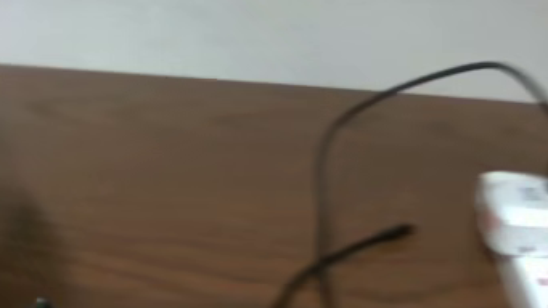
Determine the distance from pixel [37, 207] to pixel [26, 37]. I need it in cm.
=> 30.5
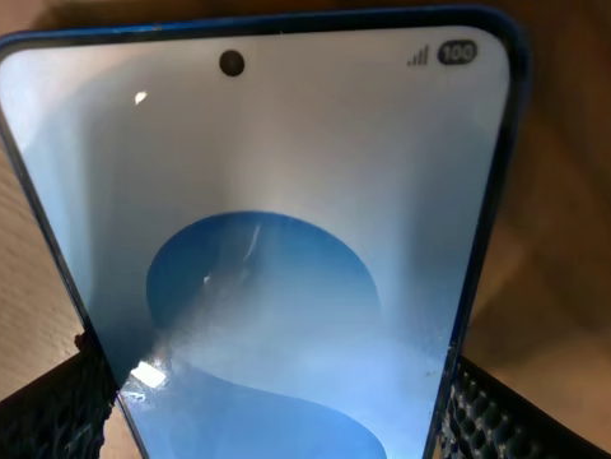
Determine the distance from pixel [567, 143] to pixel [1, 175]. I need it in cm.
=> 10.1
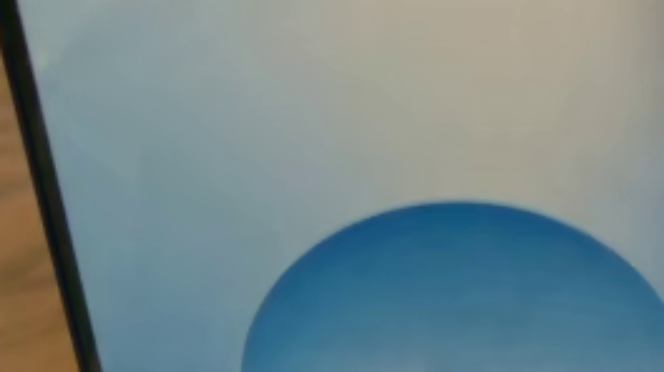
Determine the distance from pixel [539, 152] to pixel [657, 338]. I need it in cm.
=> 2.1
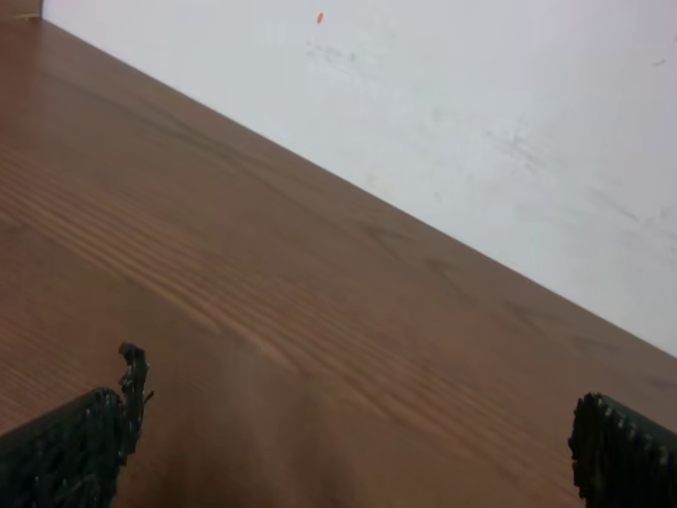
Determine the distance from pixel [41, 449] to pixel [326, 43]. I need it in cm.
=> 56.4
